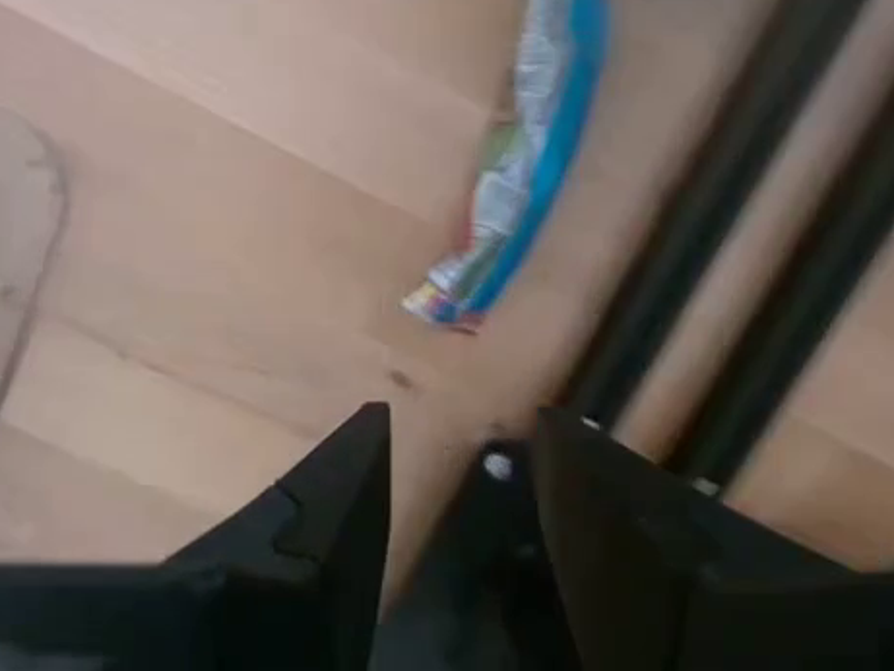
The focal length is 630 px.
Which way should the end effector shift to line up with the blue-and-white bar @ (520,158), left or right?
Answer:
right
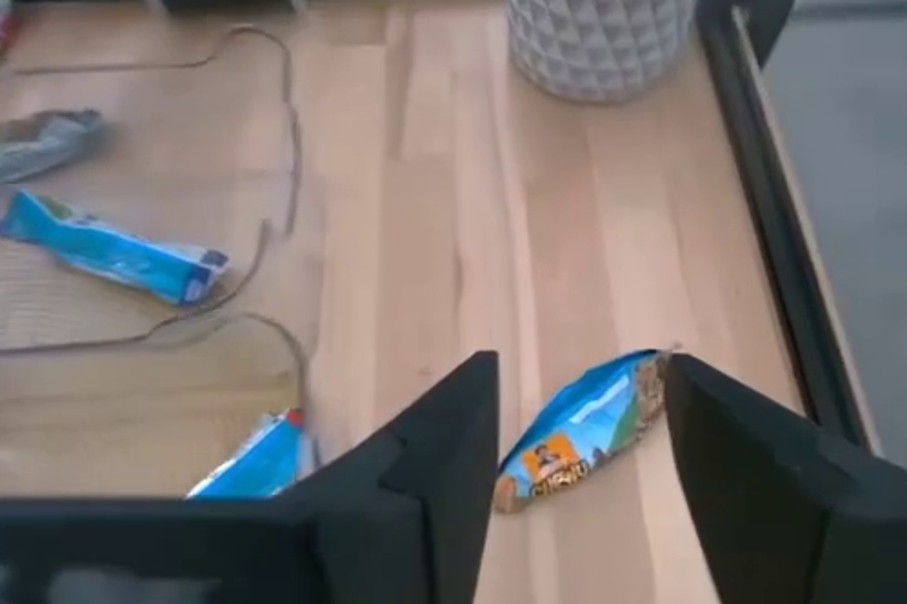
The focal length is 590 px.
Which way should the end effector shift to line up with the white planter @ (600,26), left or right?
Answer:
right
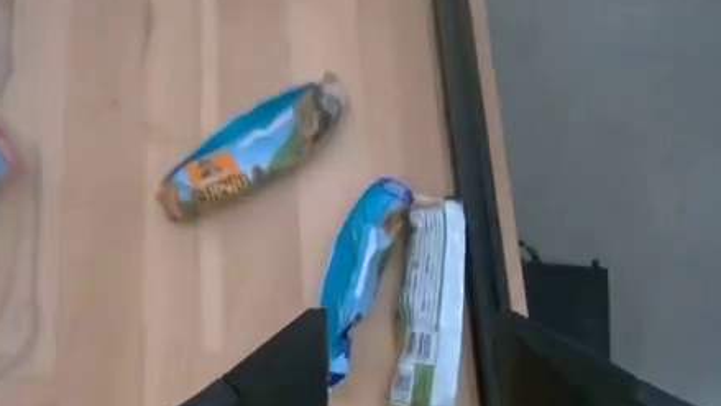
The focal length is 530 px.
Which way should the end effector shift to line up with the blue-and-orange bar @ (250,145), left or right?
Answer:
left
